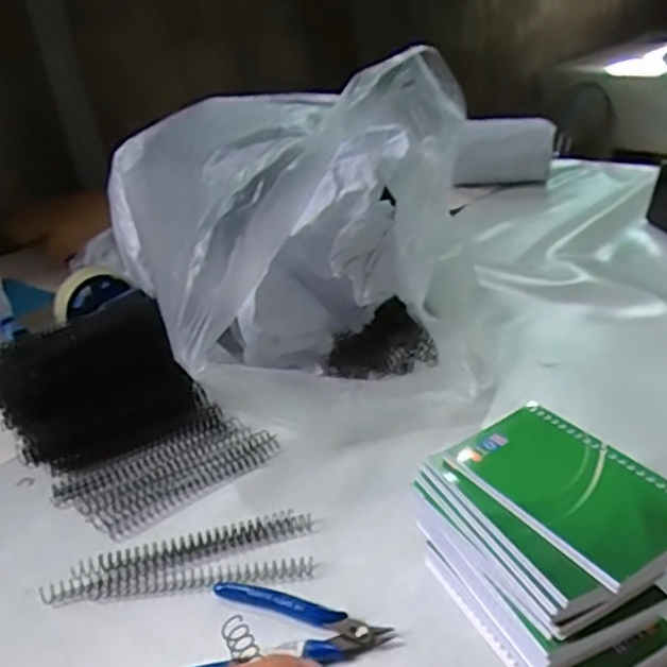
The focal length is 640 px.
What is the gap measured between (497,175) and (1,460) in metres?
0.869

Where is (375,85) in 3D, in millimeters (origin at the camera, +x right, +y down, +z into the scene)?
(32, -191, 496)

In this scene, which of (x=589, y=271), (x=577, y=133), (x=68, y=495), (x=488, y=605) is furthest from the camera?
(x=577, y=133)

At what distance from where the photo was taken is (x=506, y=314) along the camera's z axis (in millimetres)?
686

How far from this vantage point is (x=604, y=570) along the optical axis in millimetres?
316

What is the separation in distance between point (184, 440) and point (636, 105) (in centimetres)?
201.0

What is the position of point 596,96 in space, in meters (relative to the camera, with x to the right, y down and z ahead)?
(0.660, -0.596, 1.611)

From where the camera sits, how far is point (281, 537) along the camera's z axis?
0.474m

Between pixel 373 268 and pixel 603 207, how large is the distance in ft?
1.803

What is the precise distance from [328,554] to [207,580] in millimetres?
85

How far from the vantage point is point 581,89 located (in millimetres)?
1578

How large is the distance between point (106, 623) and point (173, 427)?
195mm

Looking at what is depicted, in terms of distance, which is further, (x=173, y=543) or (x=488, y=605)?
(x=173, y=543)

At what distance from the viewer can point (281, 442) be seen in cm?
55.3

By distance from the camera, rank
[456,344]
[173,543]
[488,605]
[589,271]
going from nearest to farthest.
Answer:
[488,605] → [173,543] → [456,344] → [589,271]

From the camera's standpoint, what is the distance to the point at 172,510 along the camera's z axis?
0.502m

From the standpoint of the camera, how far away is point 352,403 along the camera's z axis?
22.54 inches

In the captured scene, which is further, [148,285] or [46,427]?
[148,285]

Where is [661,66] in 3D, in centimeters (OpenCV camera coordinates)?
(106.3, -86.6, 208.2)

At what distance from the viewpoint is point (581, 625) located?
0.320m

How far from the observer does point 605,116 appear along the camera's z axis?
5.403 ft

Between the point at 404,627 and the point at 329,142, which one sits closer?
the point at 404,627

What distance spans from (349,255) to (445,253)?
104mm
